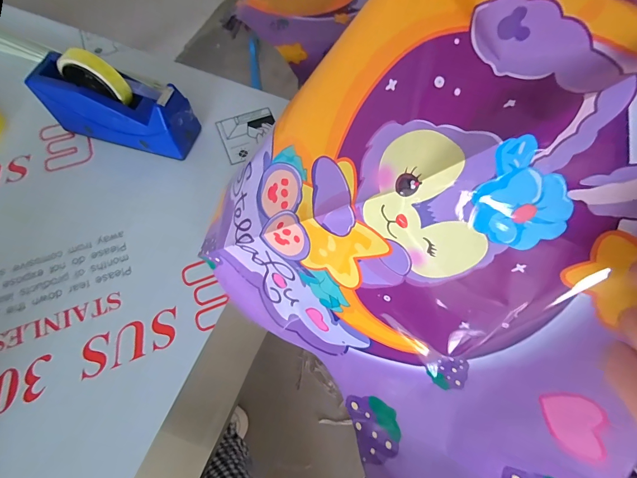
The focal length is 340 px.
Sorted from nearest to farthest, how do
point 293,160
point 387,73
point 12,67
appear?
point 387,73, point 293,160, point 12,67

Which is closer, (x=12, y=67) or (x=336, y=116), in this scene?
(x=336, y=116)

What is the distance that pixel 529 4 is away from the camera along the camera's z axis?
18.5 centimetres

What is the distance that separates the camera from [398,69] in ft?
0.675

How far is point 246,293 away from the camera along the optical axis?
0.417 meters

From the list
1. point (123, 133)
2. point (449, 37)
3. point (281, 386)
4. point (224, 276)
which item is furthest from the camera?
point (281, 386)

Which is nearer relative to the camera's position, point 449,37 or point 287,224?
point 449,37

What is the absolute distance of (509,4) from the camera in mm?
190

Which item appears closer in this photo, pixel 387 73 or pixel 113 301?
pixel 387 73

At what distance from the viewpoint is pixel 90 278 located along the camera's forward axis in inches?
17.36

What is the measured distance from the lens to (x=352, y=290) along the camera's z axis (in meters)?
0.303

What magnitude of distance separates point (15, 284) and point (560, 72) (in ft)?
1.964

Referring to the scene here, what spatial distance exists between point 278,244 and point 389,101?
0.169m

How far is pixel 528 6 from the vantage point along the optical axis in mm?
186

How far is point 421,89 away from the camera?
0.653 feet

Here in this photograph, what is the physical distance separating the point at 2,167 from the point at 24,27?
31.0 cm

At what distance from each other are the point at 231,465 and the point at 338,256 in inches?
18.39

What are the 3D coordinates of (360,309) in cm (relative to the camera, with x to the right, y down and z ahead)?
(3.9, 6.6, 31.3)

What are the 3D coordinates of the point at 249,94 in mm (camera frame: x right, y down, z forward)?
(-120, -251, 585)

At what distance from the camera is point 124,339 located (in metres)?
0.413

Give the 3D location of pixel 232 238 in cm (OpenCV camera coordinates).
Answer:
(-9.4, -0.1, 37.0)

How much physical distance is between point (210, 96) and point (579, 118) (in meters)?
0.544

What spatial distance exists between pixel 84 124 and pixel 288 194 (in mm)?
399
